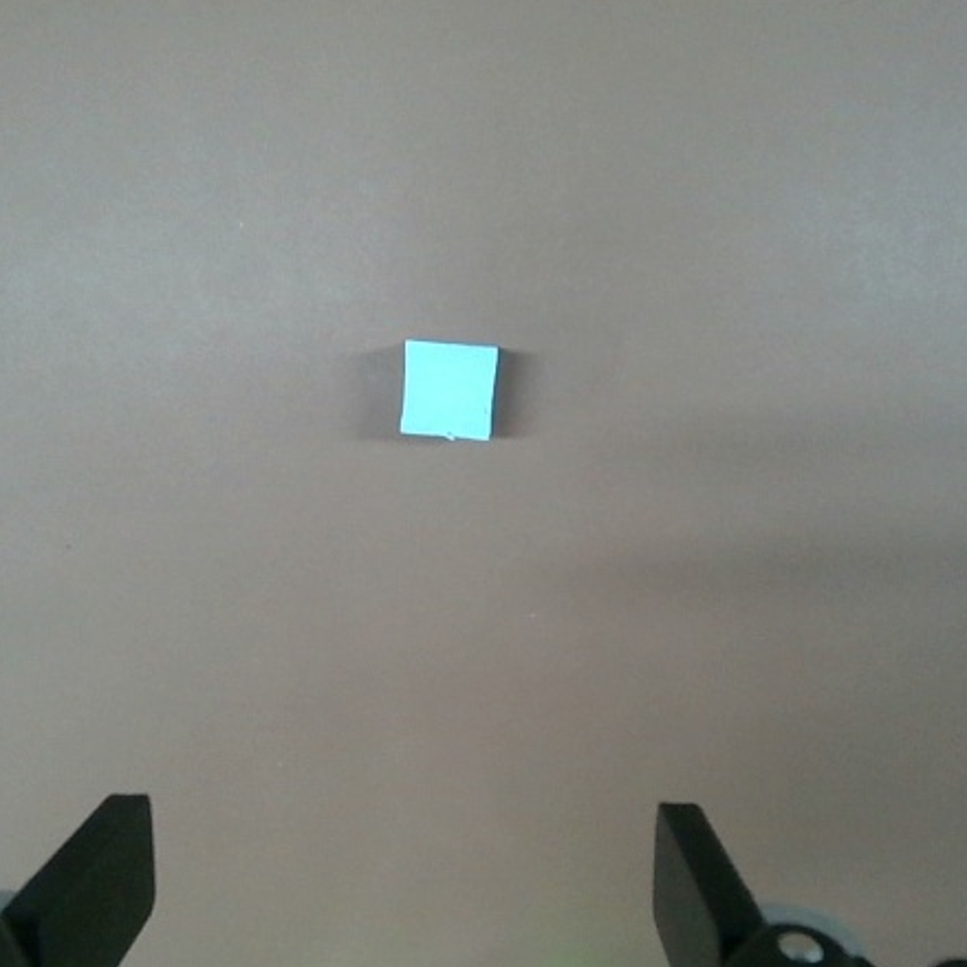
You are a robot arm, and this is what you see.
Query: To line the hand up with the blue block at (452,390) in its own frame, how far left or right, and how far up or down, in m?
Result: right 0.006 meters, up 0.118 meters
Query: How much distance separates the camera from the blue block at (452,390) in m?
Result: approximately 0.564 meters
